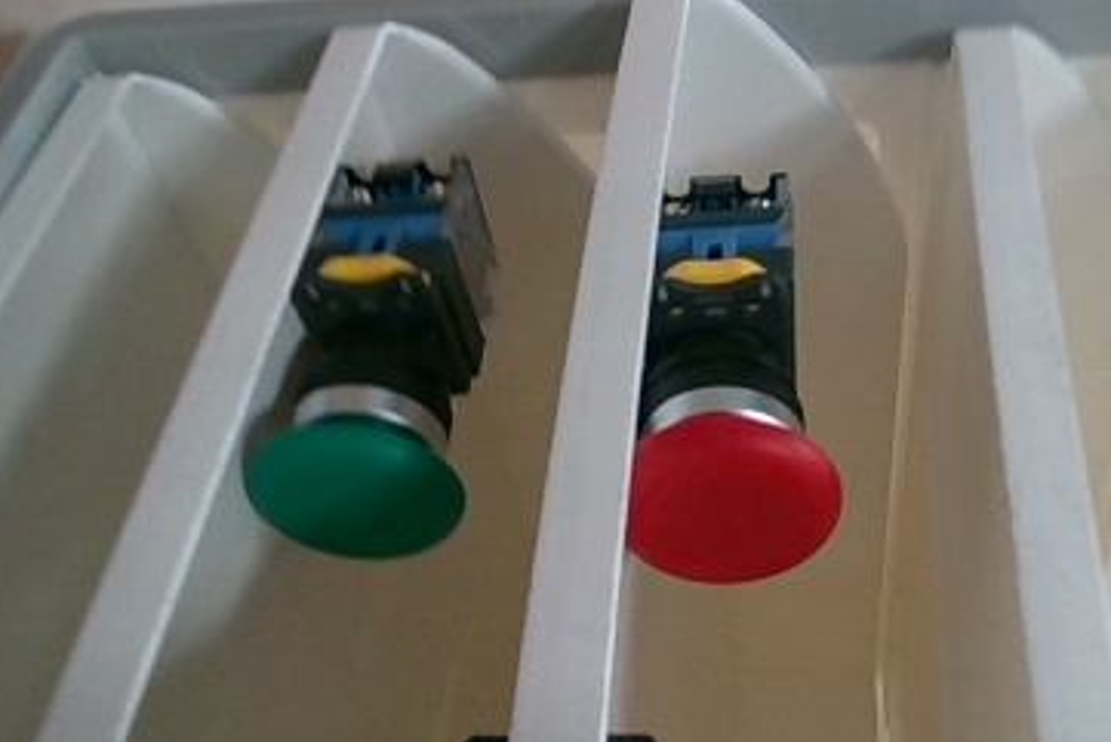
For horizontal centring in the image, the red-capped button seen at (x=737, y=497) has to move to the left.
The side of the image the red-capped button seen at (x=737, y=497) must move toward to reach the green-capped button seen at (x=355, y=487) is the left.
